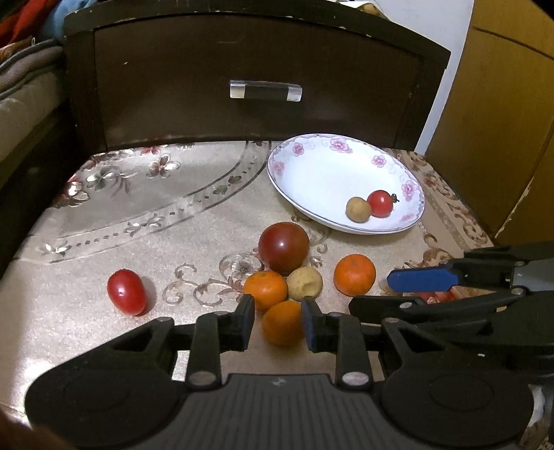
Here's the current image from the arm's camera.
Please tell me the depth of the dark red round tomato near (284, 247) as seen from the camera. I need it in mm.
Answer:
193 millimeters
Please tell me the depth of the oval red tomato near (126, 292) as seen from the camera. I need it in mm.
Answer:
156 millimeters
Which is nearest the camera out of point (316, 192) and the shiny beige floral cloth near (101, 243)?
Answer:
the shiny beige floral cloth near (101, 243)
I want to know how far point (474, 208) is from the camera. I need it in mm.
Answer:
667 millimeters
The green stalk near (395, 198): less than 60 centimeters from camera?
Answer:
yep
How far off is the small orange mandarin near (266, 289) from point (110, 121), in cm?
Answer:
31.0 centimeters
